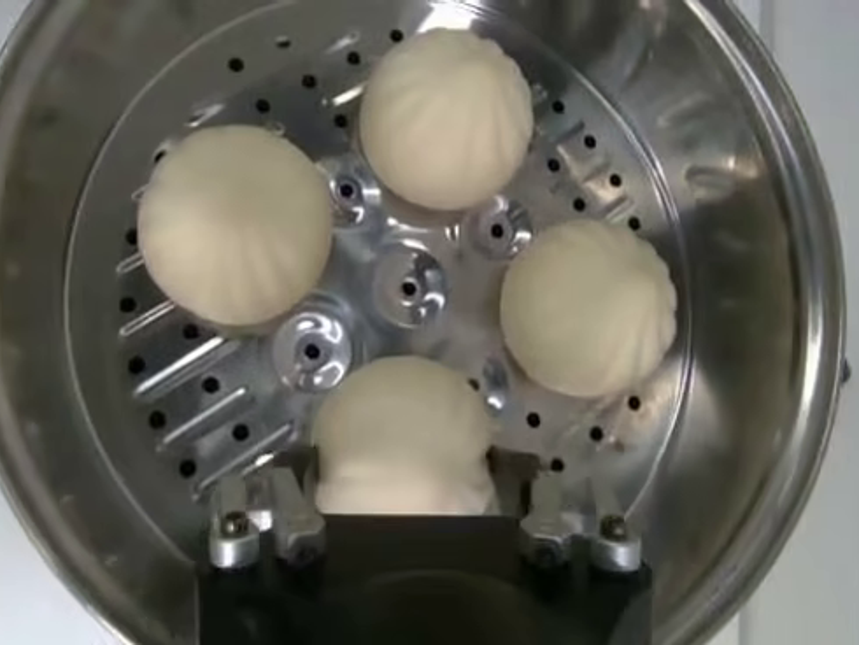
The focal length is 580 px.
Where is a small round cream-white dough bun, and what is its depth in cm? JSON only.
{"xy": [237, 202], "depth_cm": 19.7}
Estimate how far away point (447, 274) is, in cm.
25.6
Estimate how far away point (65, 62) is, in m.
0.185
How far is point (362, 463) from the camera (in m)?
0.218
